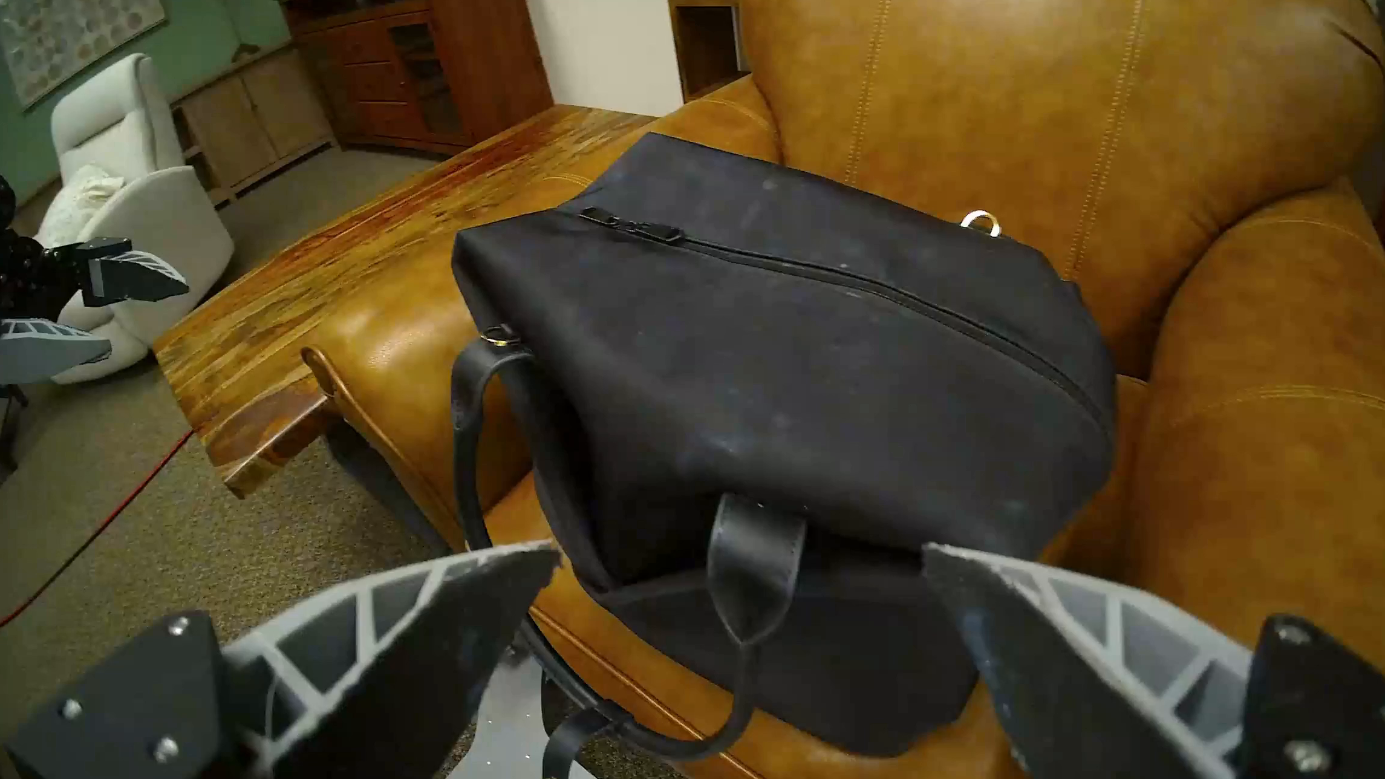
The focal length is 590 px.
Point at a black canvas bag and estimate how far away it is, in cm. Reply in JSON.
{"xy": [778, 380], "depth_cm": 25.6}
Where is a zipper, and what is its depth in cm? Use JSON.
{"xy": [665, 234], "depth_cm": 35.2}
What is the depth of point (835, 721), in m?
0.358
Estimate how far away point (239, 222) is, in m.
2.683
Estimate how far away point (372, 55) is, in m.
2.444
